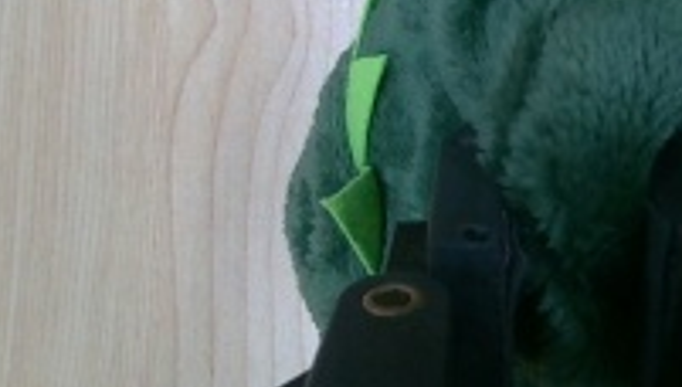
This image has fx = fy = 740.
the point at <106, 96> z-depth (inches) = 9
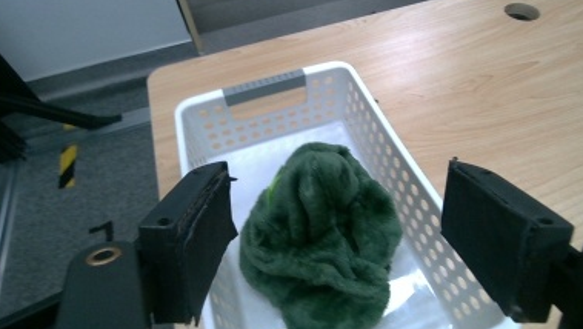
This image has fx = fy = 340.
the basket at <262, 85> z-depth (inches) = 12
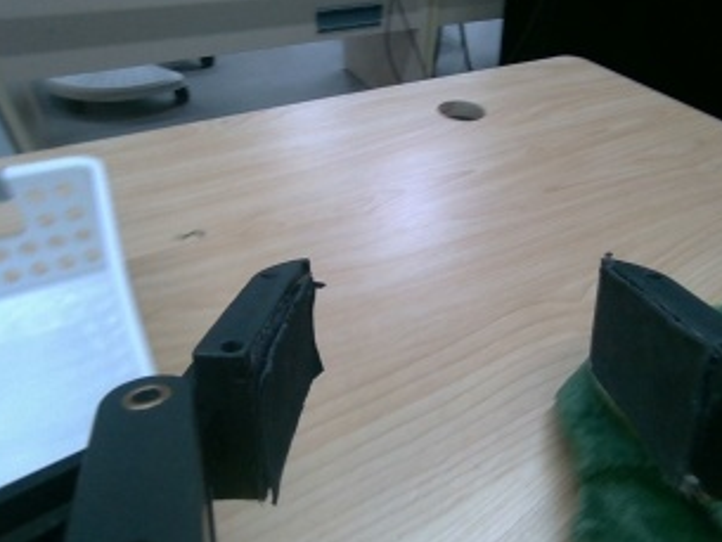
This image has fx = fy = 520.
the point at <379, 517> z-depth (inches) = 9
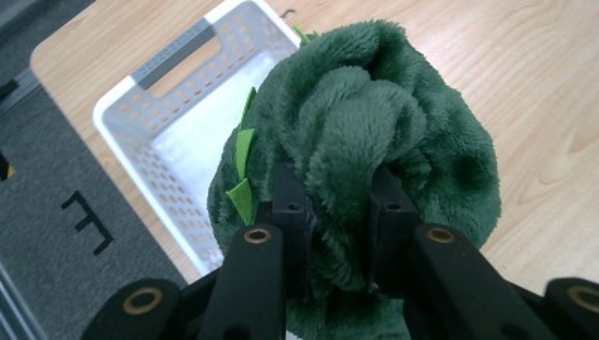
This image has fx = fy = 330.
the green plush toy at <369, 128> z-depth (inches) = 3
